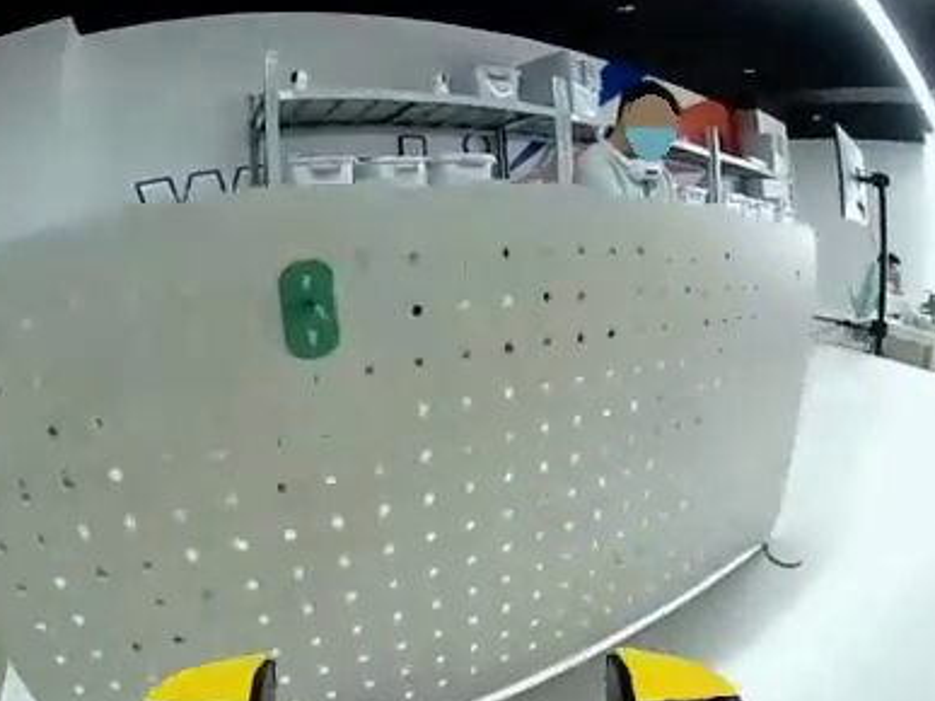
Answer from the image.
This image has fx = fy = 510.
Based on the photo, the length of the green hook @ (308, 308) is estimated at 4.5 cm.
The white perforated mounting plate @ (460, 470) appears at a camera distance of 28.0 cm.
